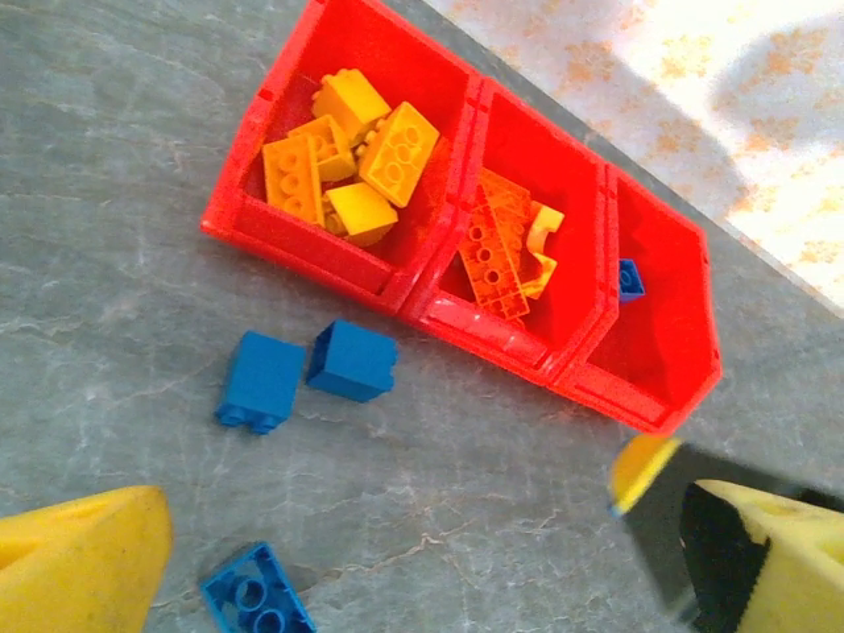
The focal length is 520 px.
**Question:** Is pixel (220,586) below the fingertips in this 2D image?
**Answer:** yep

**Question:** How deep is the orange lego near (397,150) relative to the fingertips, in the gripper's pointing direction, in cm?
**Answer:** 27.6

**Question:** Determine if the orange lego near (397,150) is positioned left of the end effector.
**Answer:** yep

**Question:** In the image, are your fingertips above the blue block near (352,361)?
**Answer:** nope

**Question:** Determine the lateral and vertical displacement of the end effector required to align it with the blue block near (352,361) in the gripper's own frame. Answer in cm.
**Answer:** left: 3.8 / down: 7.3

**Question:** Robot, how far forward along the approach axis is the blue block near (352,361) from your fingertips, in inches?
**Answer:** 6.9

